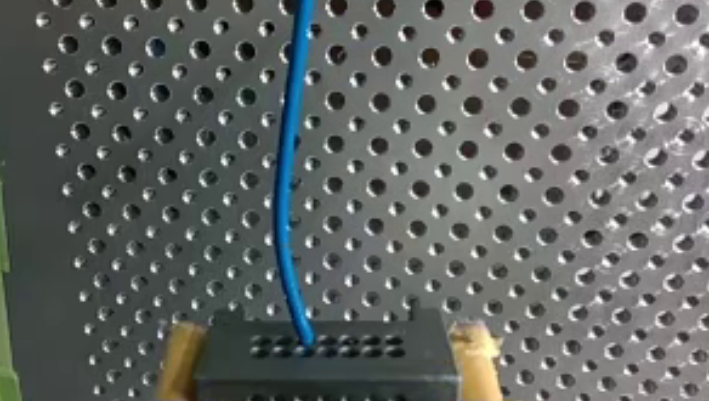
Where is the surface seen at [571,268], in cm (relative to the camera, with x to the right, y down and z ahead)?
(10.2, 3.2, 34.8)

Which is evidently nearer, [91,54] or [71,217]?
[91,54]

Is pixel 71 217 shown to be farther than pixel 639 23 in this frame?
Yes

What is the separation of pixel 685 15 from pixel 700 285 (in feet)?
0.407

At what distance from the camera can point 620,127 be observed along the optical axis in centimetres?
32.1

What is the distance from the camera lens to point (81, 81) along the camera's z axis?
1.082 ft

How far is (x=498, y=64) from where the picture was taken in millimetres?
315

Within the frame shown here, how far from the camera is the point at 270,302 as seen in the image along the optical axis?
36.7 centimetres

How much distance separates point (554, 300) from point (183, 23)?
0.214m

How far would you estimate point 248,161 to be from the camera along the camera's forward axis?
339 mm

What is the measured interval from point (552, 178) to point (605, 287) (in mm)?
62

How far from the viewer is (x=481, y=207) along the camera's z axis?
344 mm

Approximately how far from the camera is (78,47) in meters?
0.324

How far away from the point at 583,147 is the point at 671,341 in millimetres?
111

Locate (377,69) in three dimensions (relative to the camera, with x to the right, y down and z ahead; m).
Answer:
(0.010, -0.056, 0.319)

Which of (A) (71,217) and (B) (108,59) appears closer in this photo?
(B) (108,59)

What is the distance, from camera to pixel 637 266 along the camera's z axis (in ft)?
1.132
